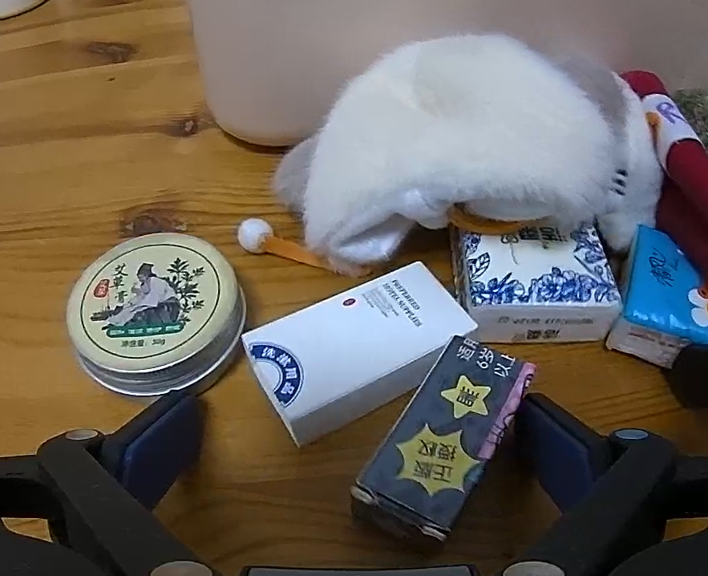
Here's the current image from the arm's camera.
How much farther from the camera is the spot at pixel (418, 287) than the spot at pixel (605, 181)? Roughly is fine.
1 inch
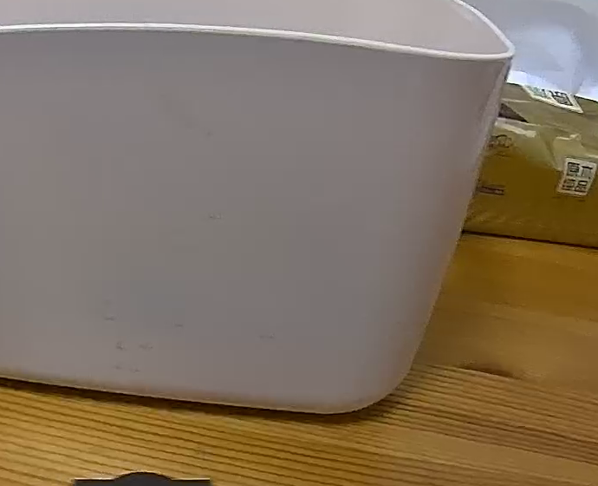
How much farther from the camera is the spot at pixel (526, 22) than the spot at pixel (227, 304)? Roughly is fine.
6 inches
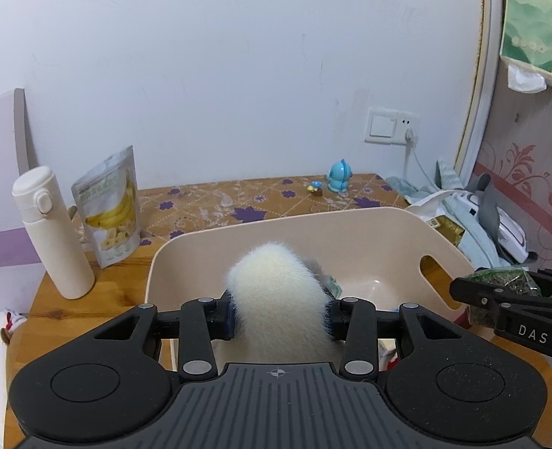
How much farther from the camera is the spot at pixel (392, 96) than the spot at pixel (317, 315)? Roughly is fine.
19 inches
